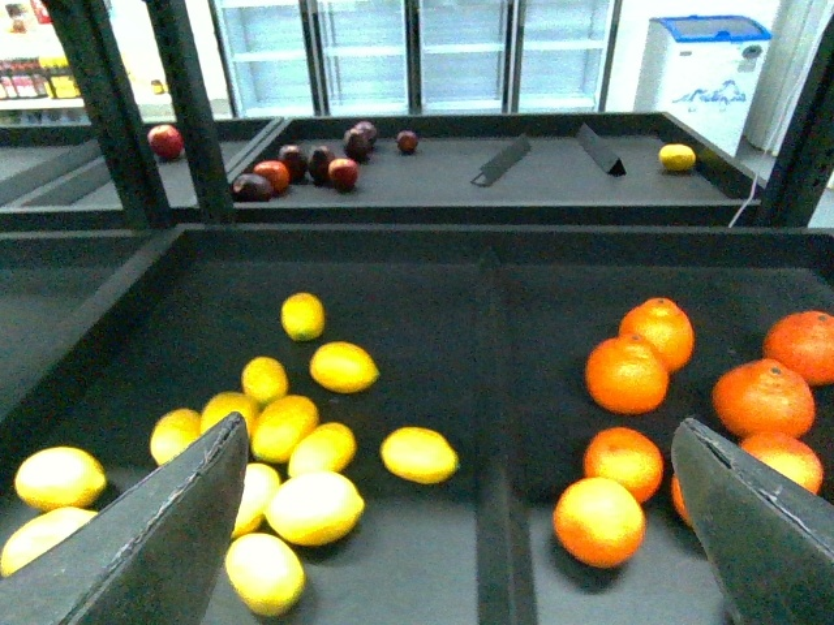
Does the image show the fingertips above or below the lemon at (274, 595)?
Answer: Above.
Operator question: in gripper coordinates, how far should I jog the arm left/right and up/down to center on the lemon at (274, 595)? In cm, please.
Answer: 12.2 cm to the left / 32.3 cm down.
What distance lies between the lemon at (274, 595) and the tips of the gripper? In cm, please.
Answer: ~38.3 cm.
